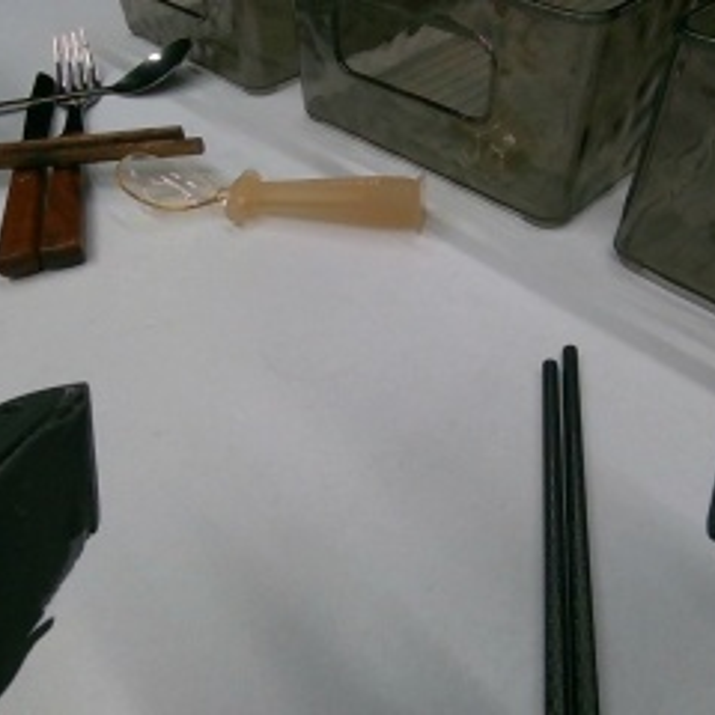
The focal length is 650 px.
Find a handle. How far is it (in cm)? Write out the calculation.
Location: (376, 201)
Edge pixels: (227, 196), (421, 203)
Apparent size = √((421 − 227)² + (203 − 196)²) = 194 px
Physical size ≈ 7.8 cm
Depth = focal length × physical size ÷ apparent size = 650 × 7.8 ÷ 194 = 26.1 cm
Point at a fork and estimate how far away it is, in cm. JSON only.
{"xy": [61, 248], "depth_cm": 24.6}
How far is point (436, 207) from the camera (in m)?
0.257
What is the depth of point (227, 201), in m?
0.261
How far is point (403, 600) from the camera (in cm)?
15.1
